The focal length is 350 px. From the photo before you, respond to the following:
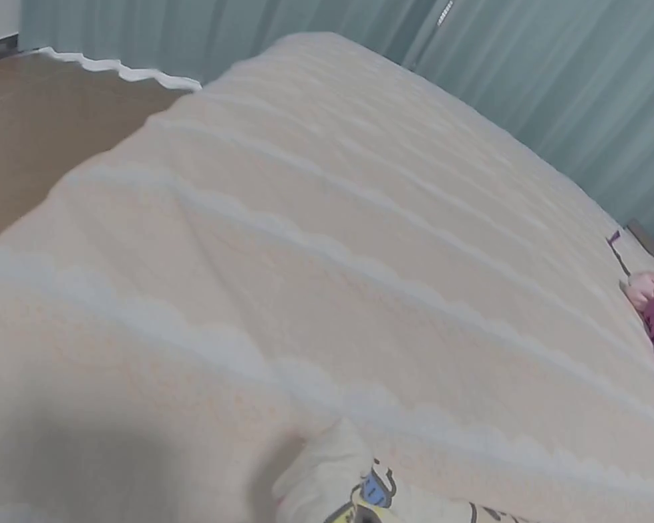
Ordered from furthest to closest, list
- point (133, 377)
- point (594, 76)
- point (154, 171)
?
point (594, 76), point (154, 171), point (133, 377)

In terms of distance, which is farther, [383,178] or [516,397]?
[383,178]

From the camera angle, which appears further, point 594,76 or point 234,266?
point 594,76

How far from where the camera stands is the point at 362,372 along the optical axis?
129mm

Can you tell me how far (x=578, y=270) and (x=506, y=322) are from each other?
0.24 m

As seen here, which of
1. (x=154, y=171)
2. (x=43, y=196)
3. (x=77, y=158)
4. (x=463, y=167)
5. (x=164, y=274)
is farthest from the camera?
(x=77, y=158)

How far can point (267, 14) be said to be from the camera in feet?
3.73

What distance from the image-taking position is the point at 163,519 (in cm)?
6.8

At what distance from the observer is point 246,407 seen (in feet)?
0.33

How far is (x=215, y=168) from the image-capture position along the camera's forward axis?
193 millimetres

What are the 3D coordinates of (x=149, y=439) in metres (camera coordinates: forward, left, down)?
(0.083, 0.051, 0.048)

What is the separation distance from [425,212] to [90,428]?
0.24 m

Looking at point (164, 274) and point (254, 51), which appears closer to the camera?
point (164, 274)

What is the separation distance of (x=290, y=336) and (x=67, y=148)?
3.345 ft

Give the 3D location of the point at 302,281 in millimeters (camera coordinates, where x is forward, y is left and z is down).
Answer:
(153, 11, 9)

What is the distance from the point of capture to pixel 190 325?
0.12 metres

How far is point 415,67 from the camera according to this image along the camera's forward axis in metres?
1.17

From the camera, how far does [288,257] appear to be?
0.16 m

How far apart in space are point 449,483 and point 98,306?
14.2cm

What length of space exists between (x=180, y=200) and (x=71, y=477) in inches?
5.02

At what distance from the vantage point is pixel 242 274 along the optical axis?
14.2cm

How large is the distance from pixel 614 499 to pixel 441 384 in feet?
0.44

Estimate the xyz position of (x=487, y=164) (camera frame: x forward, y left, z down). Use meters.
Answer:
(0.480, -0.231, -0.148)
